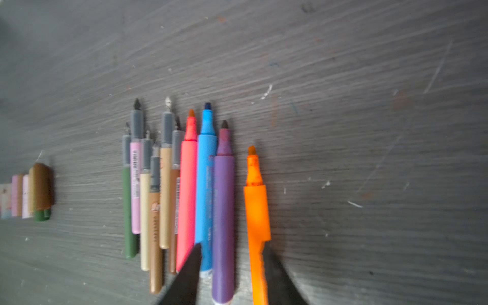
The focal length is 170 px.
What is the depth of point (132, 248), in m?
0.16
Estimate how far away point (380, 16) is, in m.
0.10
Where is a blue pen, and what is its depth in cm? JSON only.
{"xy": [207, 138], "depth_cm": 13.0}
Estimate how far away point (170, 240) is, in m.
0.14
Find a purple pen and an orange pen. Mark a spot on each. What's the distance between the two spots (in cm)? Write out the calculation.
Purple pen: pixel (222, 281), depth ≈ 11.8 cm
Orange pen: pixel (255, 188), depth ≈ 11.3 cm
Difference across the image ≈ 6.4 cm
Depth difference = 11.8 - 11.3 = 0.5 cm
Straight-line distance = √(difference across the image² + depth difference²) = √(6.4² + 0.5²) = 6.4 cm
